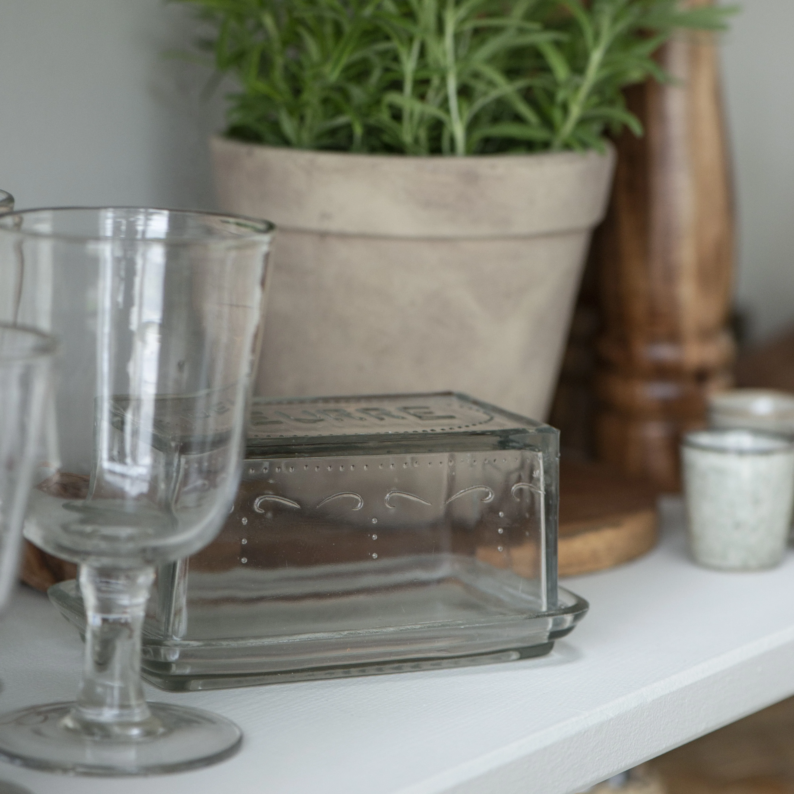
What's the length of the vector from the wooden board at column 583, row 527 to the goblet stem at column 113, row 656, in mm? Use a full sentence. The Euclidean distance from the wooden board at column 583, row 527 to the goblet stem at column 113, row 656 measures 268 mm.
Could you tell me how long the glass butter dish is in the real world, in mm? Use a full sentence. The overall length of the glass butter dish works out to 181 mm.
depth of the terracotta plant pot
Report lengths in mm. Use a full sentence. Measured from the camera, the terracotta plant pot is 737 mm away.
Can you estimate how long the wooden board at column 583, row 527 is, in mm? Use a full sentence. Based on the photo, the length of the wooden board at column 583, row 527 is estimated at 284 mm.
